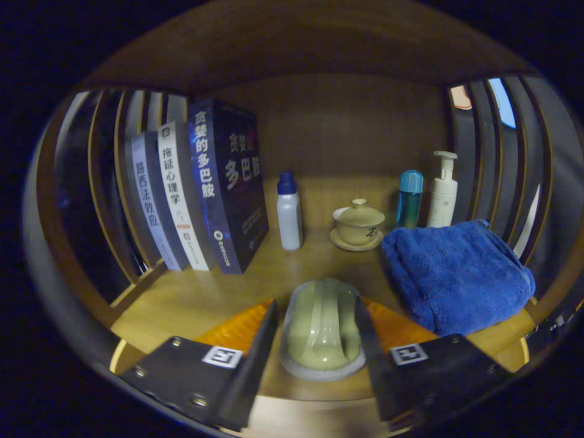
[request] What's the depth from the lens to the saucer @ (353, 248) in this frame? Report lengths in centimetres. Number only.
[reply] 29.0
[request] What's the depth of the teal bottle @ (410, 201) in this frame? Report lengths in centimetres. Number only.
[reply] 26.1
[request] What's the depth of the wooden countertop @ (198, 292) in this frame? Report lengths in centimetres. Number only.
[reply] 23.1
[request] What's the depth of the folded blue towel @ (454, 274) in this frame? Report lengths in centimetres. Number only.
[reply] 13.9
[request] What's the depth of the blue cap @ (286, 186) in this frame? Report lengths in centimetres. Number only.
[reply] 29.4
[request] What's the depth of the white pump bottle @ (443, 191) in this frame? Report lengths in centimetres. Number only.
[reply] 25.1
